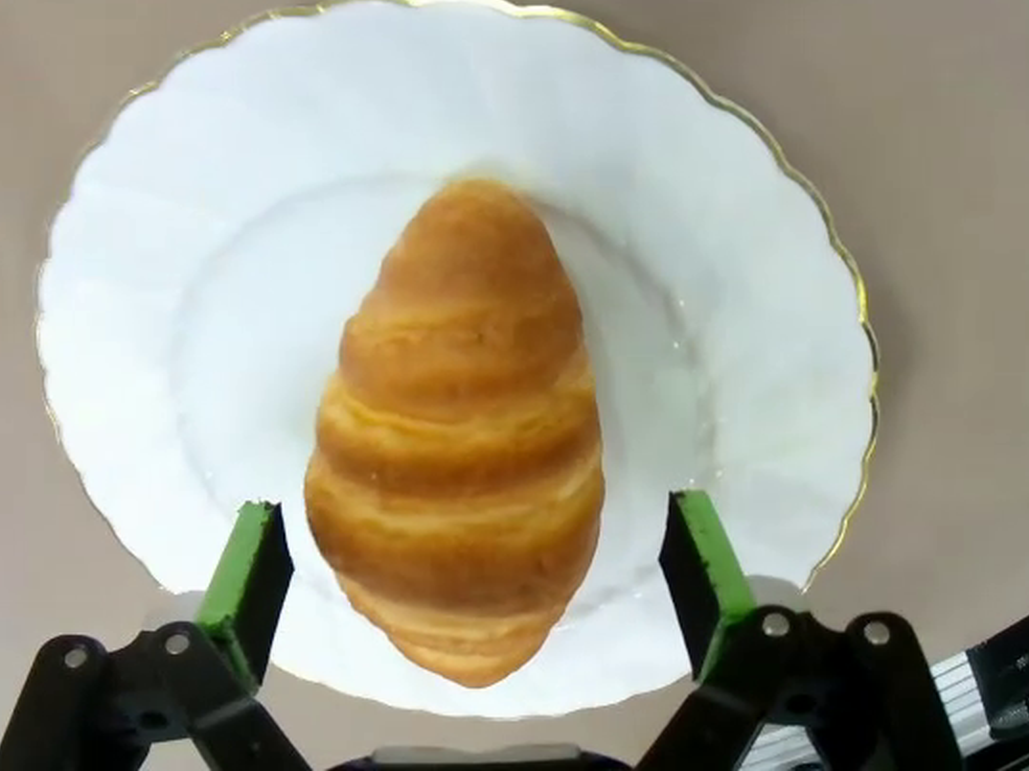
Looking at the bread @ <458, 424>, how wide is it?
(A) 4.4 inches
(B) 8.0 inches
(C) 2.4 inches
(C)

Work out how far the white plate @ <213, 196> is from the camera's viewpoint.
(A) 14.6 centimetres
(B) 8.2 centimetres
(A)

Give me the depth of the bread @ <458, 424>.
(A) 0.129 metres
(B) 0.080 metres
(A)

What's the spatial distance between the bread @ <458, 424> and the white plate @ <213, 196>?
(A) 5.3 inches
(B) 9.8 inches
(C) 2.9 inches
(C)

